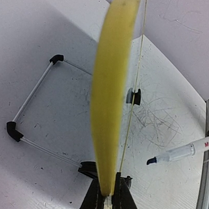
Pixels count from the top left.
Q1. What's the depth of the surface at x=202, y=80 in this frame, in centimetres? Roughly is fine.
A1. about 57 cm

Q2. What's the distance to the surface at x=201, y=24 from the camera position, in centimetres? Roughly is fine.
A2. about 47 cm

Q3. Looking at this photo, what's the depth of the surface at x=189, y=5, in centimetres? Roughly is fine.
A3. about 45 cm

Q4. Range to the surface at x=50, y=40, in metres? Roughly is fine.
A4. about 0.30 m

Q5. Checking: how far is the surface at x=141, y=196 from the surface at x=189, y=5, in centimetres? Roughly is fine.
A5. about 54 cm

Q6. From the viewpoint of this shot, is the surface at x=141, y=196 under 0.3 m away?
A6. yes

